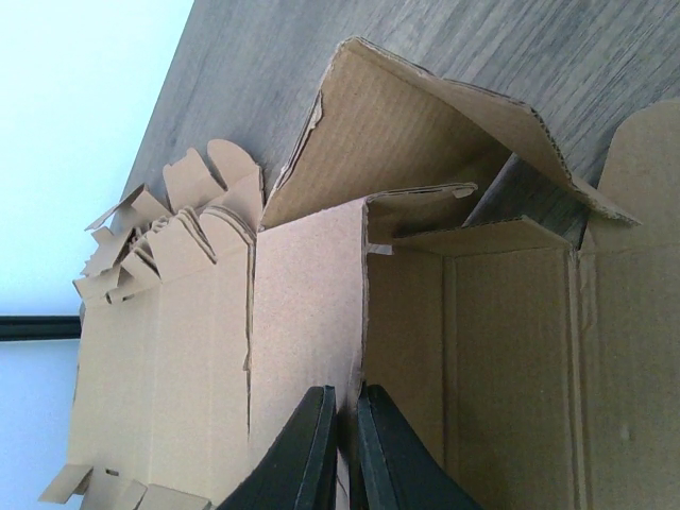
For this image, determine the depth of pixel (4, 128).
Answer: 46.7 centimeters
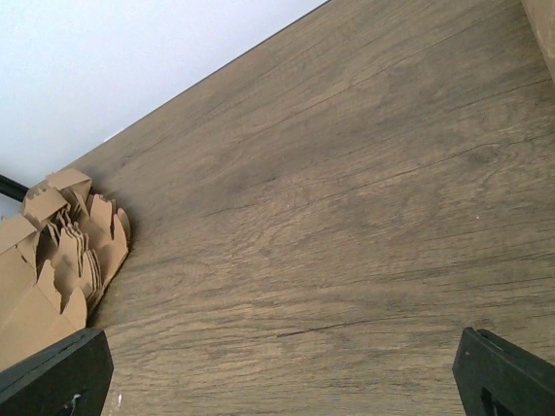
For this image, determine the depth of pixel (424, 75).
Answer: 32.9 centimeters
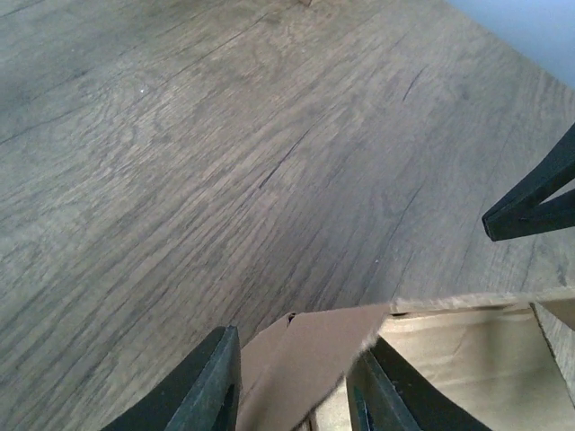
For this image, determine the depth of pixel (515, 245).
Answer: 31.0 centimeters
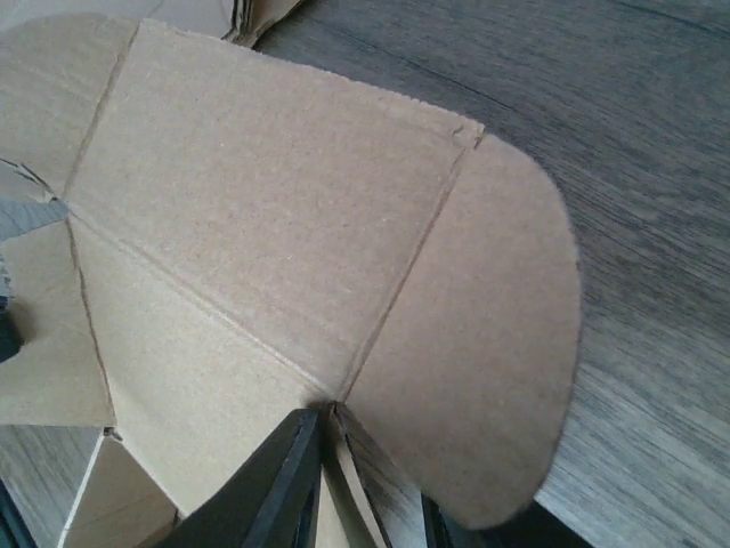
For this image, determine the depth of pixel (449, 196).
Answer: 7.7 centimeters
